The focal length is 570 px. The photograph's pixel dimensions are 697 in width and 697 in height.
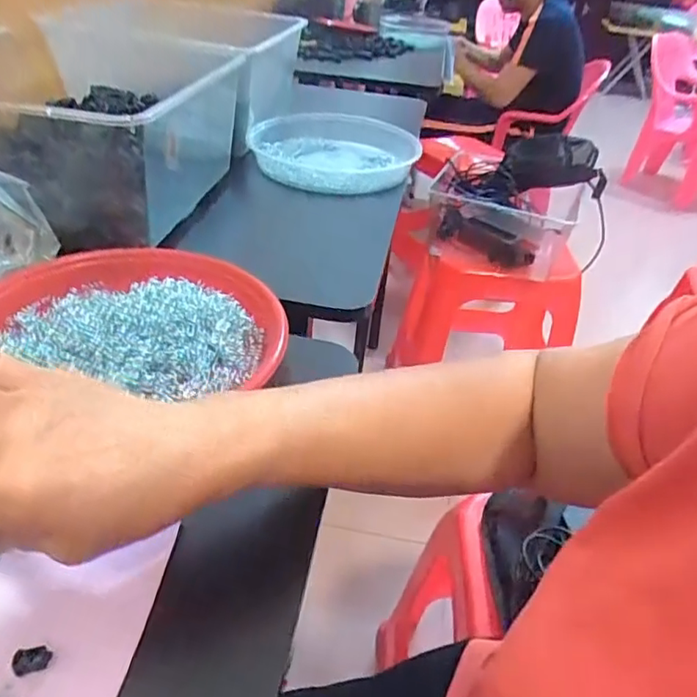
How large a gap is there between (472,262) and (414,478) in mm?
969

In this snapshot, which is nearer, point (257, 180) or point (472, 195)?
point (257, 180)

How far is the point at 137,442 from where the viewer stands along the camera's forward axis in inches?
10.06

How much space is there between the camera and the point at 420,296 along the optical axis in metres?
1.381

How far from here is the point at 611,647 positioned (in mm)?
201

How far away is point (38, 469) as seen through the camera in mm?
230

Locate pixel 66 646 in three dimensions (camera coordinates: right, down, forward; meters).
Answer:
(-0.130, 0.137, 0.264)

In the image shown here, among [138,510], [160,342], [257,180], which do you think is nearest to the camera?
[138,510]

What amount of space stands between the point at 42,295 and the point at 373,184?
1.375ft

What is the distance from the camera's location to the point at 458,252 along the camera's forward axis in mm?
1235

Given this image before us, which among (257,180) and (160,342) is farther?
(257,180)

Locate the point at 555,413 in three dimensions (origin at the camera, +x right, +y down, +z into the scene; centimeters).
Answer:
(12.7, 4.0, 35.2)

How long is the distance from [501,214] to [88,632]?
1.063 metres

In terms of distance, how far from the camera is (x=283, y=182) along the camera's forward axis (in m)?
0.722

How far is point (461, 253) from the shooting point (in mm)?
1242

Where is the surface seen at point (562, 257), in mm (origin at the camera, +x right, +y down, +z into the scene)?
(453, -193, 1213)

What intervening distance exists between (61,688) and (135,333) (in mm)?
231

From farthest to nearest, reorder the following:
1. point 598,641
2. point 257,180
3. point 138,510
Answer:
1. point 257,180
2. point 138,510
3. point 598,641

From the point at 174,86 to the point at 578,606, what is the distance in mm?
696

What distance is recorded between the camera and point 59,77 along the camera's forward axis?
73.4 centimetres

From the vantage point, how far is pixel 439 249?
125.1cm

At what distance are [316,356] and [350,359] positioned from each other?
2.9 centimetres

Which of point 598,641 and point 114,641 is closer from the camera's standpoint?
point 598,641
